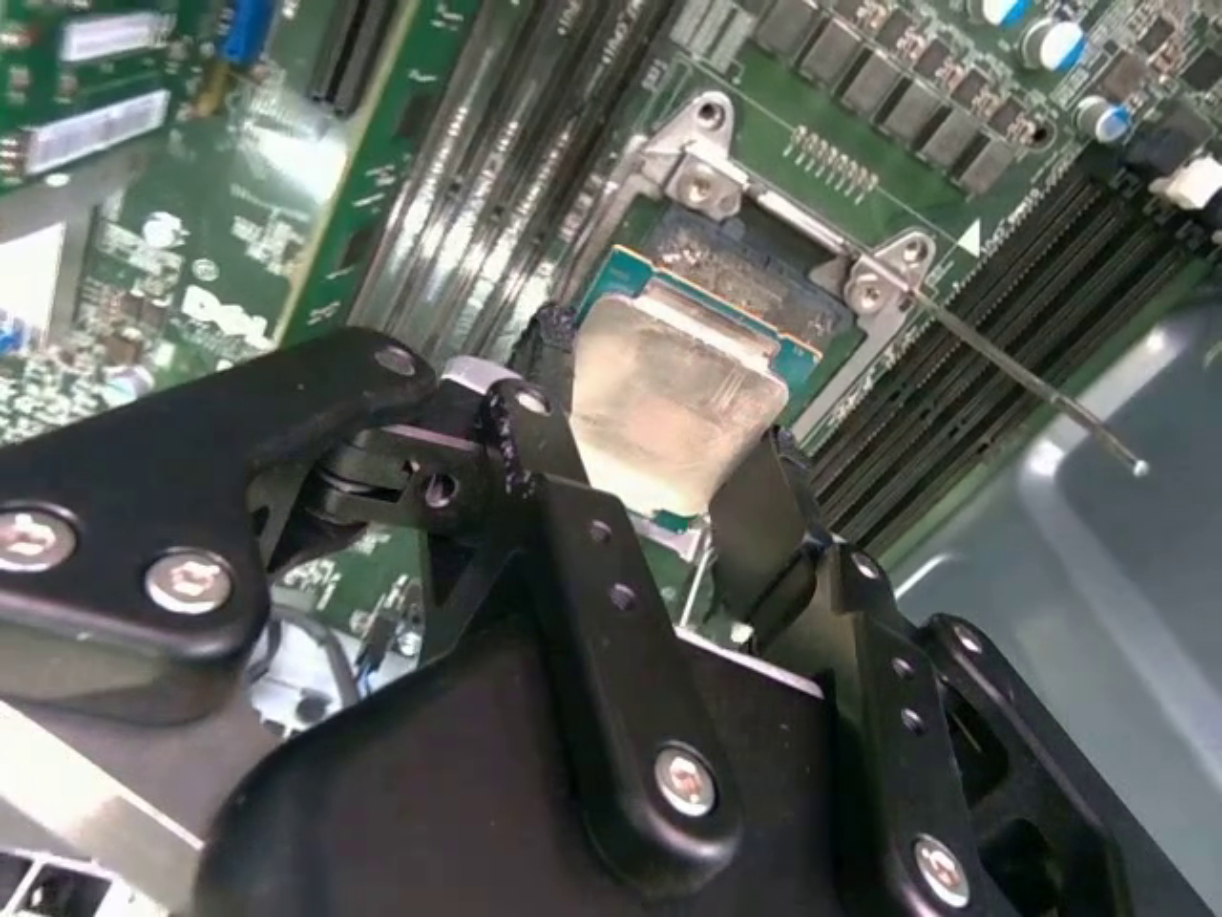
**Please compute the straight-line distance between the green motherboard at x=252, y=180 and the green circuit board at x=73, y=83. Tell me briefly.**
Just about 6.2 cm.

